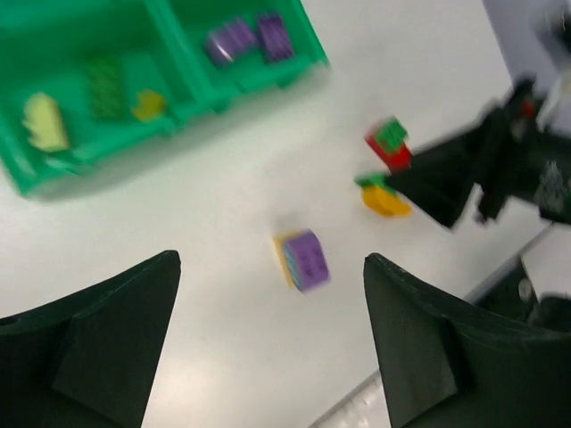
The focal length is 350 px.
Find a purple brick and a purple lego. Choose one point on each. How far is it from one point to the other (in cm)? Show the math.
Purple brick: pixel (304, 247), depth ≈ 37.0 cm
Purple lego: pixel (230, 40), depth ≈ 37.9 cm
Difference in the image plane ≈ 23.9 cm
Depth difference = 37.9 - 37.0 = 0.9 cm
Straight-line distance = √(difference in the image plane² + depth difference²) = √(23.9² + 0.9²) = 23.9 cm
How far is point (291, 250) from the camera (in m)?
0.37
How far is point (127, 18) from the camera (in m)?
0.32
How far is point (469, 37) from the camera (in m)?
0.54
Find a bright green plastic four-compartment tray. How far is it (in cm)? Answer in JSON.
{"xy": [155, 37], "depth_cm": 32.2}
